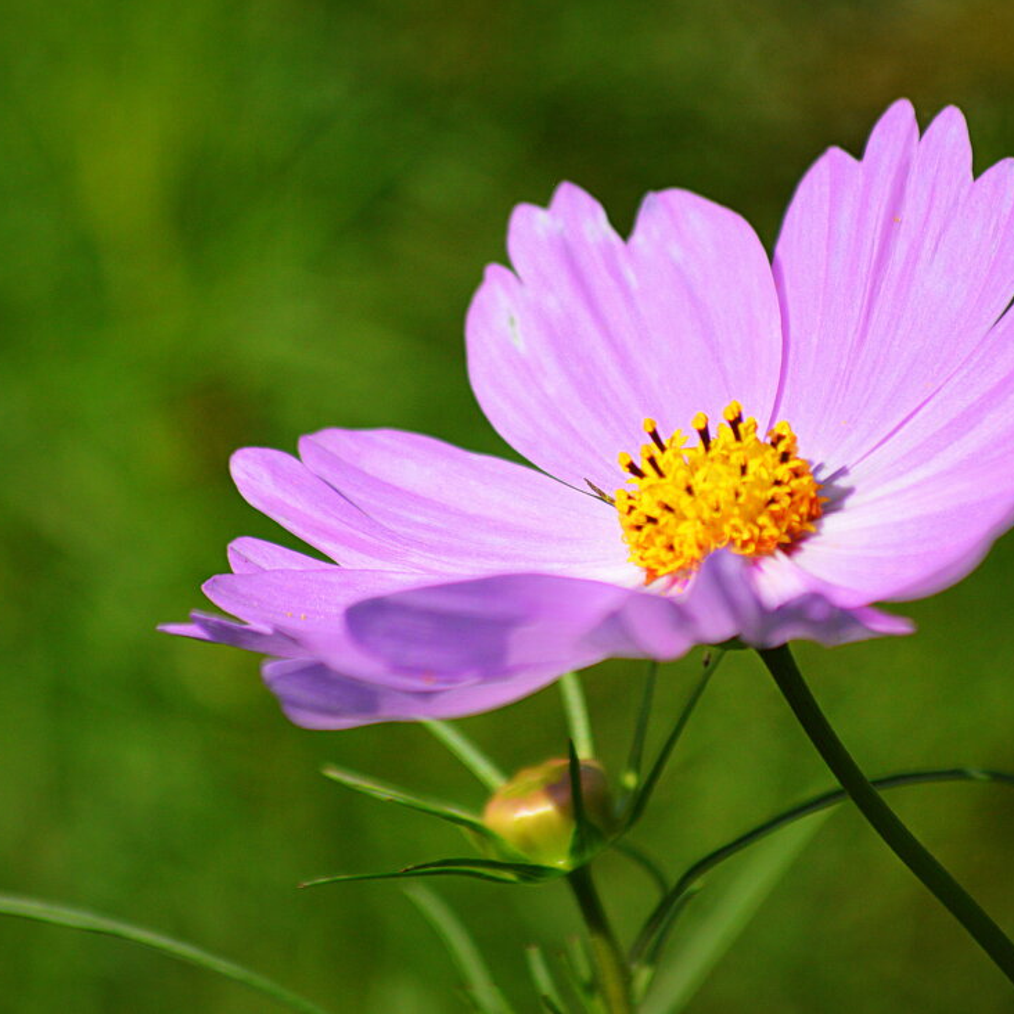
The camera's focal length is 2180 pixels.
1. Say the depth of the pink cosmos flower. I need it in cm. Roughly is fine.
The range from the camera to the pink cosmos flower is 16 cm.
2. Compute the depth of the flower disc florets in camera coordinates. I need it in cm. Roughly is fine.
The z-distance from the camera to the flower disc florets is 15 cm.
3. From the camera, how far is the flower bud at pixel column 547, row 809 in cm? Roughly is fine.
Relative to the camera, the flower bud at pixel column 547, row 809 sits at a depth of 13 cm.
4. Of the pink petal at pixel column 425, row 507 and the narrow green leaf at pixel column 806, row 808, which has the smaller depth?
Out of the pink petal at pixel column 425, row 507 and the narrow green leaf at pixel column 806, row 808, closest to the camera is the narrow green leaf.
5. How much more distant from the viewpoint is point column 678, row 380 than point column 538, row 655 in cm? Roughly is fine.
From the camera, point column 678, row 380 is more distant than point column 538, row 655 by 4 cm.
6. Tell me the distance from the viewpoint to point column 993, row 356. I need it in cm. Roughly is fine.
Point column 993, row 356 appears at a camera distance of 14 cm.
7. Find the distance between point column 567, row 373 and the camera. I need it in cm. Roughly is fine.
The z-distance from the camera to point column 567, row 373 is 16 cm.
8. What's the straight distance from the pink petal at pixel column 425, row 507 over to the flower disc florets at pixel column 715, row 493 in cm? Roughly is fine.
A straight line from the pink petal at pixel column 425, row 507 to the flower disc florets at pixel column 715, row 493 would be 2 cm long.
